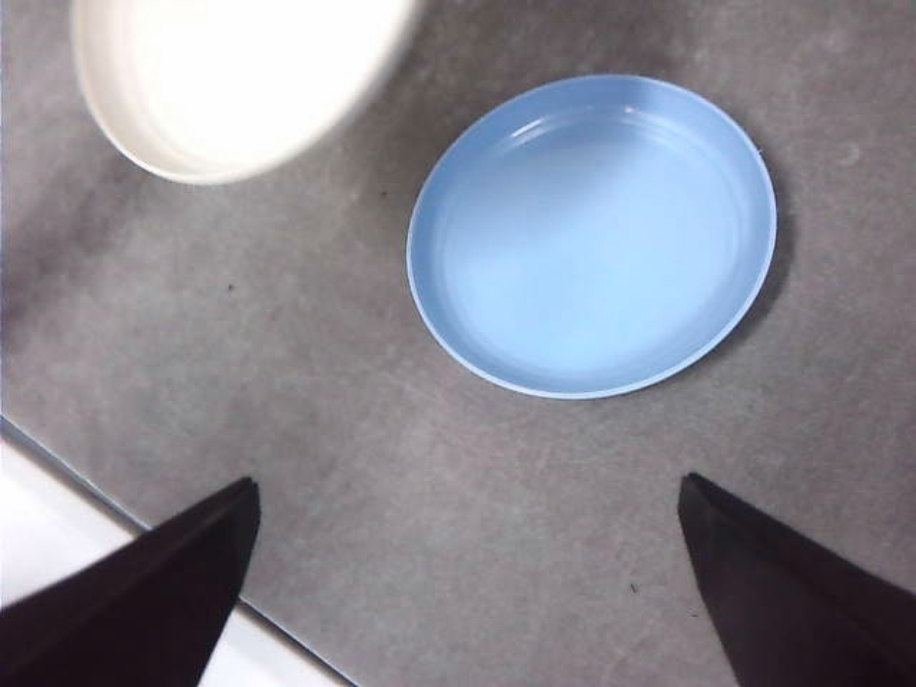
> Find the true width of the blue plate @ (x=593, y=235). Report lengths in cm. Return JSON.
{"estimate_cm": 19.7}
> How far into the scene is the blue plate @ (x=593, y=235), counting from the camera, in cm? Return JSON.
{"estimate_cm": 37.2}
